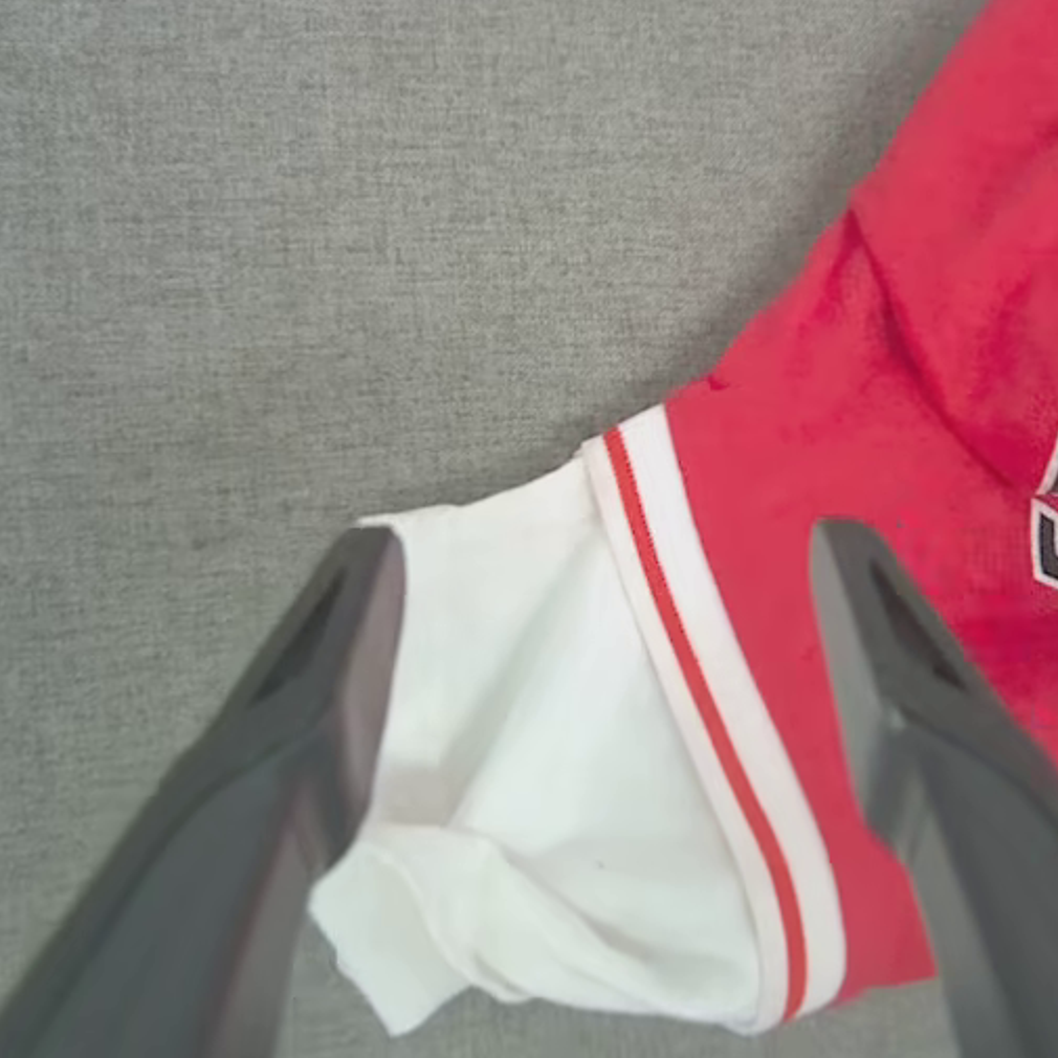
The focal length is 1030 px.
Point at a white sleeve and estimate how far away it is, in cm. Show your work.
Location: (531, 878)
Endpoints: (408, 513), (558, 1002)
Size in the image = √((558 - 408)² + (1002 - 513)²) = 511 px
Physical size ≈ 9.0 cm
Distance = focal length · physical size / size in the image = 1030 · 9.0 / 511 = 18.1 cm
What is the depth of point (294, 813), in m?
0.077
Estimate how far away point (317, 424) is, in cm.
19.9
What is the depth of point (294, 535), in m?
0.196
